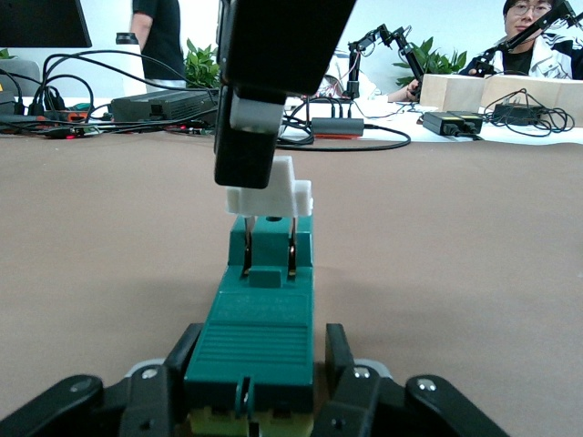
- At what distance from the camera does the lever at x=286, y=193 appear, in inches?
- about 6.4 inches
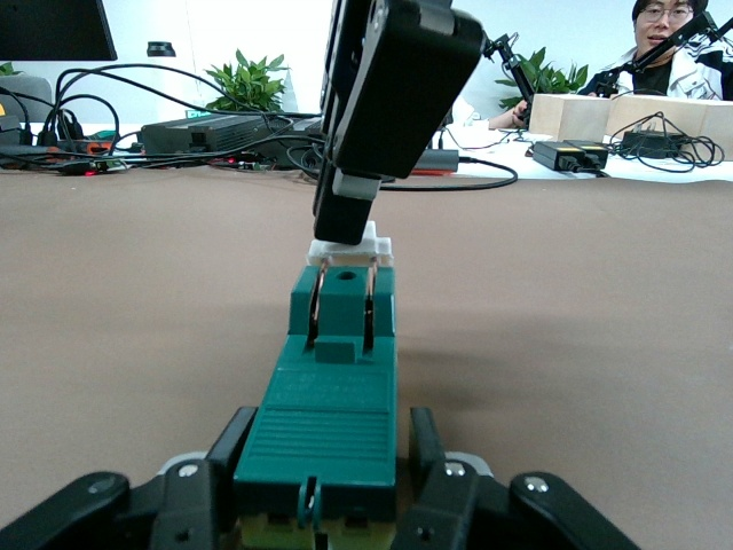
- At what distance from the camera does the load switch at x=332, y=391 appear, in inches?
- about 5.7 inches
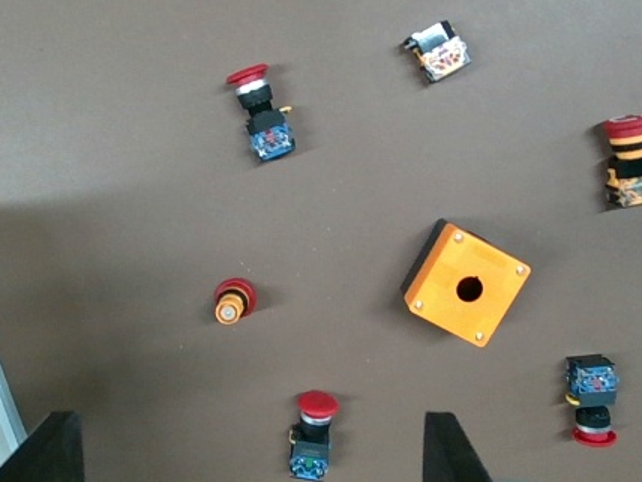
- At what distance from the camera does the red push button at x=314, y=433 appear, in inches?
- about 21.3 inches
